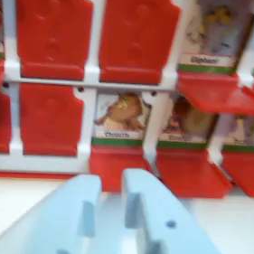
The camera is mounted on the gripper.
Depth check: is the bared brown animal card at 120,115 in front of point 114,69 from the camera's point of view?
no
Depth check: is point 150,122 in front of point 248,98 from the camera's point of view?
no
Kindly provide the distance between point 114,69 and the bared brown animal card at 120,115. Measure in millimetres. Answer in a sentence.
The distance of point 114,69 from the bared brown animal card at 120,115 is about 27 mm.
